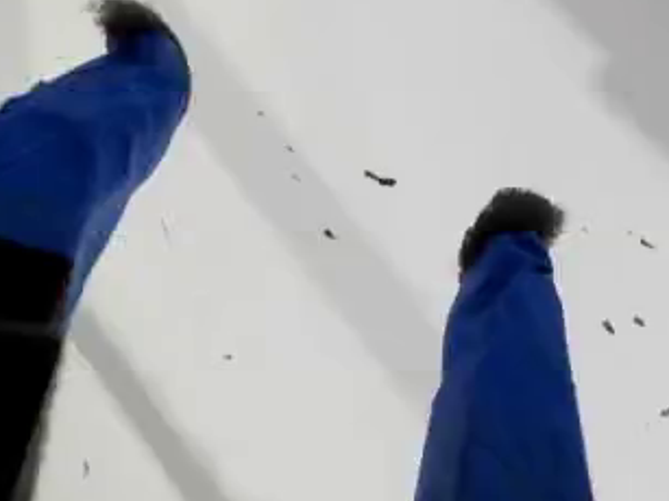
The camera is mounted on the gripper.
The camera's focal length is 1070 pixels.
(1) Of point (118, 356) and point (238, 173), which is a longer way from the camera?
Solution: Comparing point (238, 173) and point (118, 356), the more distant object is point (118, 356).
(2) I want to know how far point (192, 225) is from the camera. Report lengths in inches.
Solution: The distance between the lens and point (192, 225) is 13.8 in.
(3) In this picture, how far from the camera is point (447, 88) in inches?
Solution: The camera sees point (447, 88) at a depth of 9.7 in.
